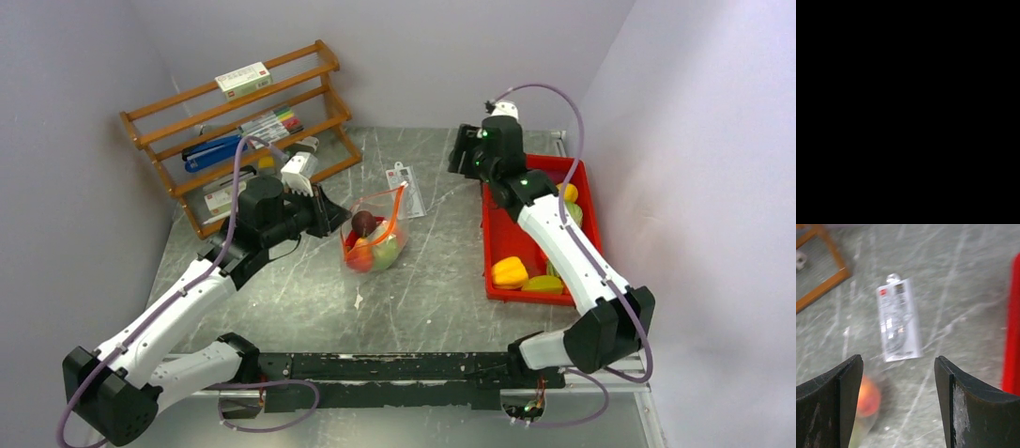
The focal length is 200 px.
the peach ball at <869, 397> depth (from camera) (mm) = 370
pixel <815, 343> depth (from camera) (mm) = 486
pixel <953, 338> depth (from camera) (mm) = 405
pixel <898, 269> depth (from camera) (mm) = 466
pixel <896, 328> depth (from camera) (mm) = 438
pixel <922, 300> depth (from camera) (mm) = 437
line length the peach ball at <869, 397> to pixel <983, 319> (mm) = 265
